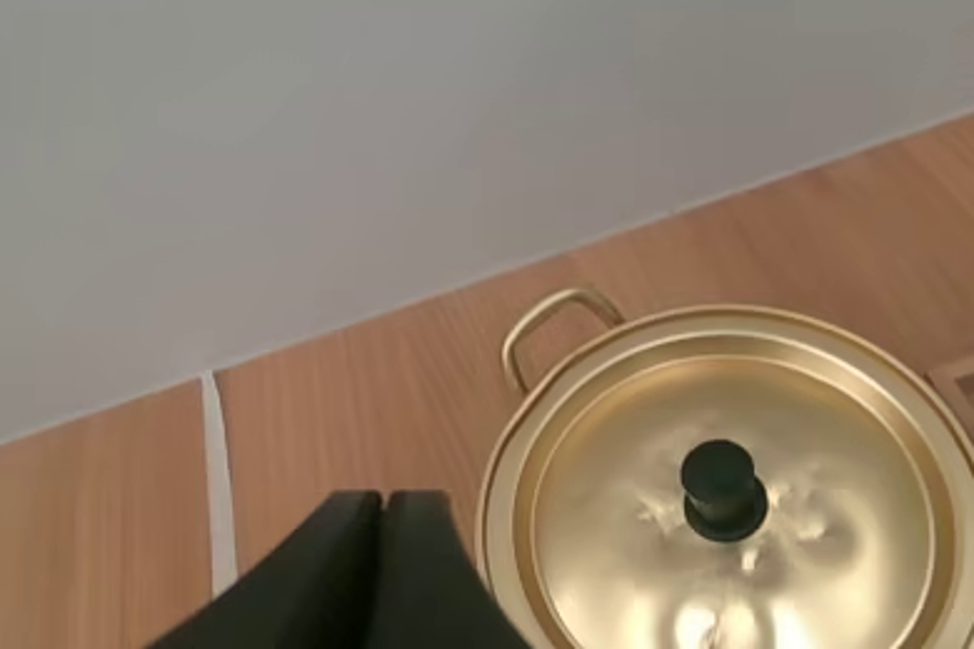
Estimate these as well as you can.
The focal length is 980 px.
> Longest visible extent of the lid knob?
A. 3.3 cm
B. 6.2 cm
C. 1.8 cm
A.
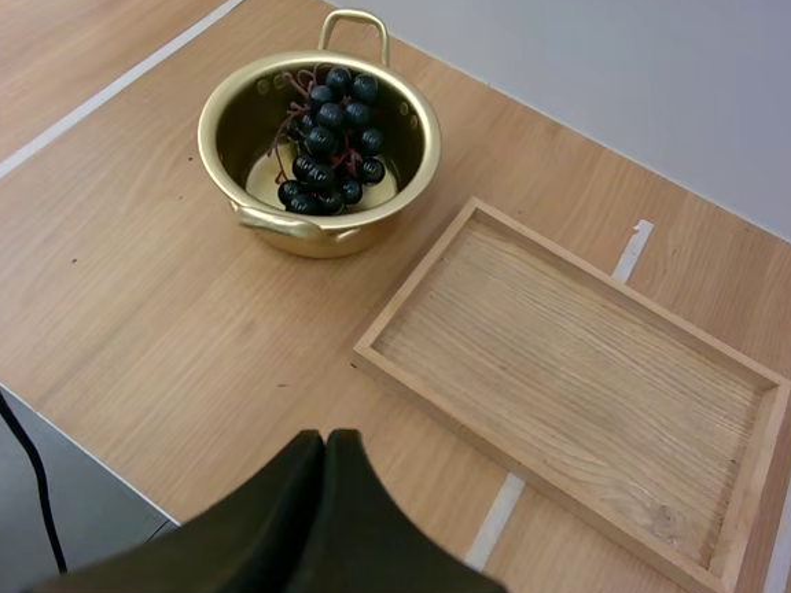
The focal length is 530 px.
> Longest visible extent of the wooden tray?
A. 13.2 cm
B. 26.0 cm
B.
